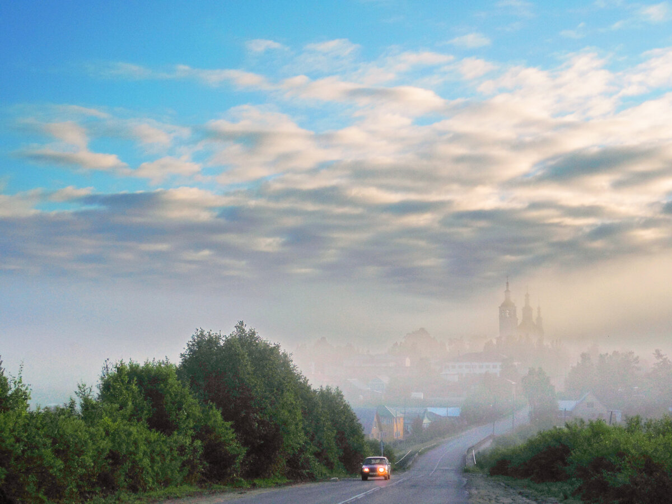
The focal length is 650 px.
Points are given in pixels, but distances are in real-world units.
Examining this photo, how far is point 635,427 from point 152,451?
896 inches

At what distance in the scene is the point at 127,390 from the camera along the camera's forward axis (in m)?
32.1

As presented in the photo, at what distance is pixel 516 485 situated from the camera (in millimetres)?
39719

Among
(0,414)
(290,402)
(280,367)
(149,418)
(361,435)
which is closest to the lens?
(0,414)

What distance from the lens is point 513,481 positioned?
44781mm

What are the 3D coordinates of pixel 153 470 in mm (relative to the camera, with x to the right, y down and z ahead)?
(-7680, 9190, 27422)

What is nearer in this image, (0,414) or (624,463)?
(0,414)

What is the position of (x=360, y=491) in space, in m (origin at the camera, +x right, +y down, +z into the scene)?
(1.10, 10.79, 29.33)

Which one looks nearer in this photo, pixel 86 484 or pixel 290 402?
pixel 86 484

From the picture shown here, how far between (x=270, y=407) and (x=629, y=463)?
22.4 m

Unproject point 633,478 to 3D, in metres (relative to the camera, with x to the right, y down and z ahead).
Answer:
(10.82, 8.23, 23.66)

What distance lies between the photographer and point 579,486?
3012cm

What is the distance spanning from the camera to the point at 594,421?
34812mm

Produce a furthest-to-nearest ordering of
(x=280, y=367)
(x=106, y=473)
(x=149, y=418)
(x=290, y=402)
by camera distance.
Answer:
(x=280, y=367) > (x=290, y=402) > (x=149, y=418) > (x=106, y=473)

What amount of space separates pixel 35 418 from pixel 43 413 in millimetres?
564

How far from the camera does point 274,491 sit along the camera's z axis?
103ft

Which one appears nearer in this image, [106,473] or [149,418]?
[106,473]

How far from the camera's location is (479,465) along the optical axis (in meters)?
71.8

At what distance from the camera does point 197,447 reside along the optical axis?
32.6 meters

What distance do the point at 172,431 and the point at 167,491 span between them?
16.7 ft

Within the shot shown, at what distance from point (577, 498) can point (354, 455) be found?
39.1m

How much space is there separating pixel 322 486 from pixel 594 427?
48.2ft

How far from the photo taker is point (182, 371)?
4078 centimetres
